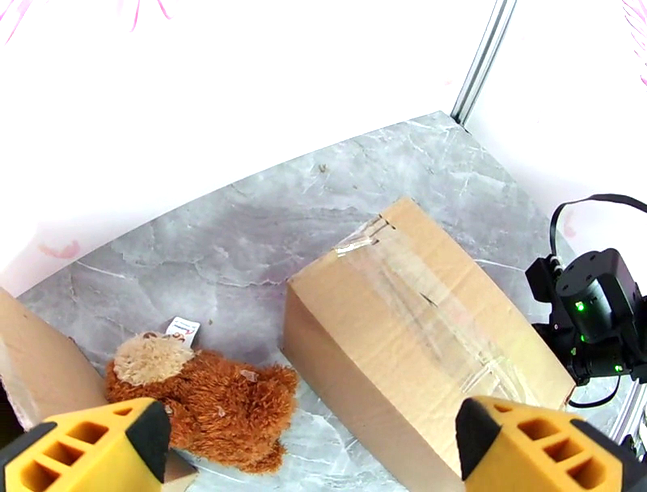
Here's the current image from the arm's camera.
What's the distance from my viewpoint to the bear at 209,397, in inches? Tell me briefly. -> 9.6 inches from the camera.
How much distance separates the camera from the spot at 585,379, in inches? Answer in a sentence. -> The spot at 585,379 sits about 9.1 inches away.
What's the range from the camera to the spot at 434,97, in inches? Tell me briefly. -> Roughly 23.5 inches from the viewpoint.
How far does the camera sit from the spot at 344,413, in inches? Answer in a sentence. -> It's about 11.6 inches away.
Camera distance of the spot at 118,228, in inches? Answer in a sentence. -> I'd say 15.6 inches.
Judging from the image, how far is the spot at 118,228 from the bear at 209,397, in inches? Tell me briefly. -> Best guess: 10.9 inches.
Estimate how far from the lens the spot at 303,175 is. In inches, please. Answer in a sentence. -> The camera is 19.5 inches from the spot at 303,175.
